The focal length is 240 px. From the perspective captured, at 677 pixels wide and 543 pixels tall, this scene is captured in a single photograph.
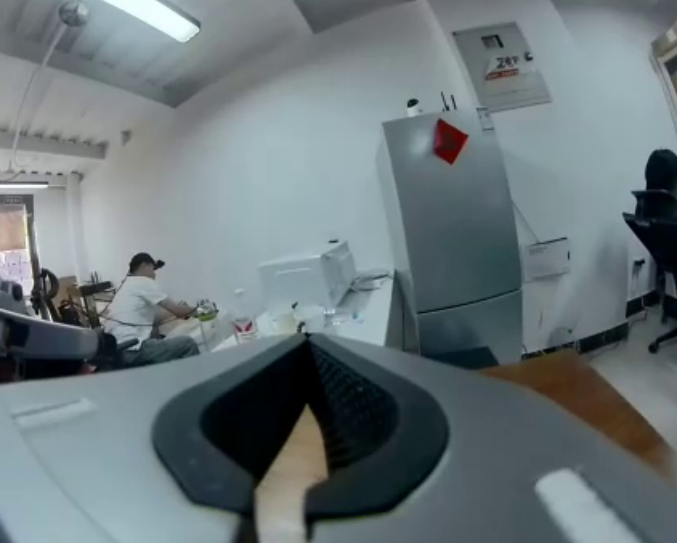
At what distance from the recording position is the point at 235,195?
1844mm

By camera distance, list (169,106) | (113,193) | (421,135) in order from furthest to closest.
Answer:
(113,193)
(169,106)
(421,135)

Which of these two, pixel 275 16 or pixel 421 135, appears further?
pixel 275 16

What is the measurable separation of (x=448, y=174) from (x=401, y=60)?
3.599 feet

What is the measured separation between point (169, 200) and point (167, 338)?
1.430 meters

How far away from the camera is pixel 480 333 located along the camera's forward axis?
3.502ft

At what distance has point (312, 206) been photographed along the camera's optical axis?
66.30 inches

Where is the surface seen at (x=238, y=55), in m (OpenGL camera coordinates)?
(-0.885, 1.942, -1.530)

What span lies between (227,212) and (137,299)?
1.019 meters

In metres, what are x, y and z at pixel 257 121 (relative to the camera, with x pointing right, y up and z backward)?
(-0.652, 1.215, -1.653)

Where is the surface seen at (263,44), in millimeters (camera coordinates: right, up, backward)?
(-617, 1975, -1475)

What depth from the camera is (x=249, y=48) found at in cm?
148.7

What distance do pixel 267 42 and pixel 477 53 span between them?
1.717 meters

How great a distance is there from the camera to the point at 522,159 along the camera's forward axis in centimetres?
115.8

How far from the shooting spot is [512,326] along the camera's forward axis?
3.460ft

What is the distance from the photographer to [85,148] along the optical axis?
6.593ft

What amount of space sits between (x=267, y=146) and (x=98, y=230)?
128.26 inches

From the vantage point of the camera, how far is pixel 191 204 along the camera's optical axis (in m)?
1.998

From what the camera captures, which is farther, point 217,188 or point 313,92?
point 217,188

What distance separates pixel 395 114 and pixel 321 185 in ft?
2.326

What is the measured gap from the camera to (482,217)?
96.2cm

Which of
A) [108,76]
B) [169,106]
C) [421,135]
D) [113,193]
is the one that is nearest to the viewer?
[421,135]

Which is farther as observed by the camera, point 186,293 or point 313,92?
point 186,293
